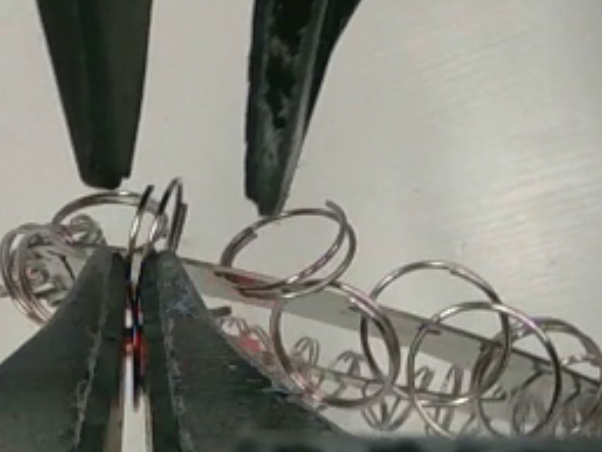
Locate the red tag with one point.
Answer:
[137, 345]

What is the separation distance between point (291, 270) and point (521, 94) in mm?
130

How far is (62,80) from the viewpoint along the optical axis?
0.128 m

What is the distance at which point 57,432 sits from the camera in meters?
0.077

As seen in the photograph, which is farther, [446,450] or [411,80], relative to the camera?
[411,80]

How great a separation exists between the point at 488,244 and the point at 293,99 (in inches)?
11.94

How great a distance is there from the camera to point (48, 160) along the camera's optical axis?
50.4cm

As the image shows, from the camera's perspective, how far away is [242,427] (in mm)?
80

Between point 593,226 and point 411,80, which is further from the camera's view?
point 411,80

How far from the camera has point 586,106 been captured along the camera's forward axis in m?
0.419

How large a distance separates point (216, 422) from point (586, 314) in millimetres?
337

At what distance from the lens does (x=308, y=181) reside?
45.0cm

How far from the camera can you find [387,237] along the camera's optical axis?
430mm

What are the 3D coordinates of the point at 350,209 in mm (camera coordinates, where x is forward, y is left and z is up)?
(440, -22, 8)

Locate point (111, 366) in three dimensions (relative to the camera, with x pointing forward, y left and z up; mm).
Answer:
(97, 20, -15)

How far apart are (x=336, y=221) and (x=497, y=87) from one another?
9.5 centimetres

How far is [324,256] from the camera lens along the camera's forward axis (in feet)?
1.423

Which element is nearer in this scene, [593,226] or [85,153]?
[85,153]
